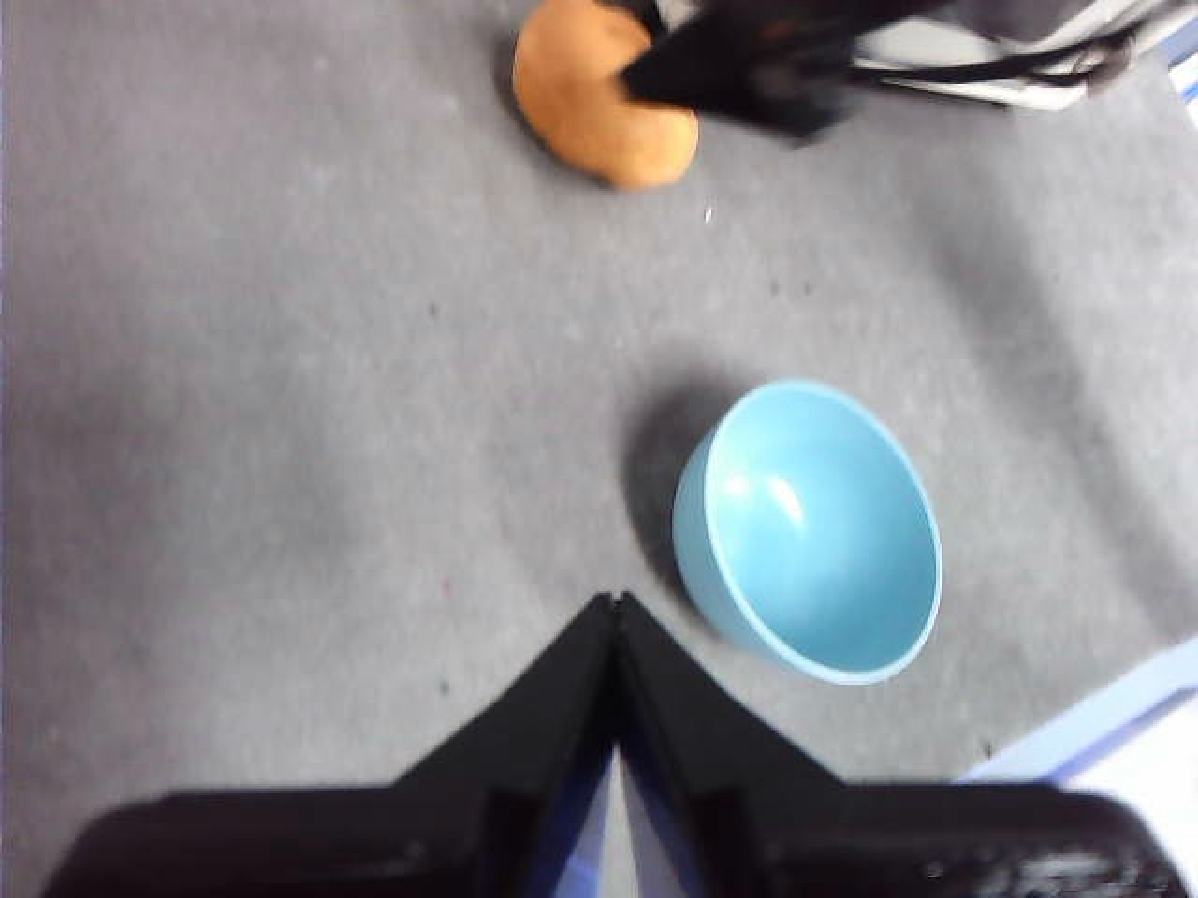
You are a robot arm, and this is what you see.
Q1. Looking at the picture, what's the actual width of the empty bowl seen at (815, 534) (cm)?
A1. 11.6 cm

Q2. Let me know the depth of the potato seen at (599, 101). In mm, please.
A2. 371 mm

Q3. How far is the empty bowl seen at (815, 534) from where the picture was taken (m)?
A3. 0.384 m

